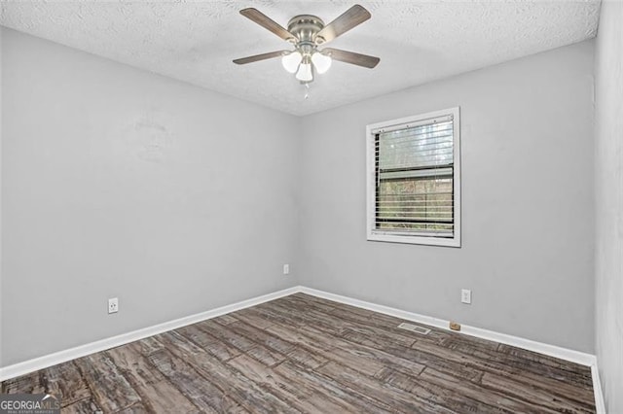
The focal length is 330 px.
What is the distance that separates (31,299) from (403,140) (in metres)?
3.61

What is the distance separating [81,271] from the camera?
106 inches

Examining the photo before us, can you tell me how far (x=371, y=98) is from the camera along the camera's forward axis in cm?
383

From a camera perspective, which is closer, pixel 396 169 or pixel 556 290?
pixel 556 290

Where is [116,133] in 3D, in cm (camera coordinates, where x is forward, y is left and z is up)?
(288, 171, 65)

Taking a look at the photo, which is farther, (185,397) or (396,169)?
(396,169)

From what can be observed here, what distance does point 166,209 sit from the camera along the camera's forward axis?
127 inches

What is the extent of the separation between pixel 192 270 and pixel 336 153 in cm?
221

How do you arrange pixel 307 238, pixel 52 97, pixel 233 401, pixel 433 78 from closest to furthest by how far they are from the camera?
pixel 233 401 < pixel 52 97 < pixel 433 78 < pixel 307 238

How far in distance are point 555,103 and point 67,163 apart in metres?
3.92

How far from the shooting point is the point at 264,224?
416 centimetres

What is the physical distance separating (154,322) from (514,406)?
117 inches

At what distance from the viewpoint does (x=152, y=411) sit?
6.44 feet

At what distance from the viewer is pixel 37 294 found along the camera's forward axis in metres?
2.47

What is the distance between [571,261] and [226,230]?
10.6ft

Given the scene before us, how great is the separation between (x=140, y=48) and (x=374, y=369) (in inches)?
123

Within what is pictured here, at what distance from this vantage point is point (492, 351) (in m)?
2.71

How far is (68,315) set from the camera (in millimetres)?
2611

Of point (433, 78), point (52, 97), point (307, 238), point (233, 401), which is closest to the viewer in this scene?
point (233, 401)

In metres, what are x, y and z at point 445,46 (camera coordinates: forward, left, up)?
(2.61, -1.06, 1.28)

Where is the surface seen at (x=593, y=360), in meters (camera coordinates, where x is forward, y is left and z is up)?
(2.44, -2.10, -1.14)

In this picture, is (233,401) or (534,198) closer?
(233,401)

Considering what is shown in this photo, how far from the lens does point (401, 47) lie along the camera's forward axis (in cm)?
262
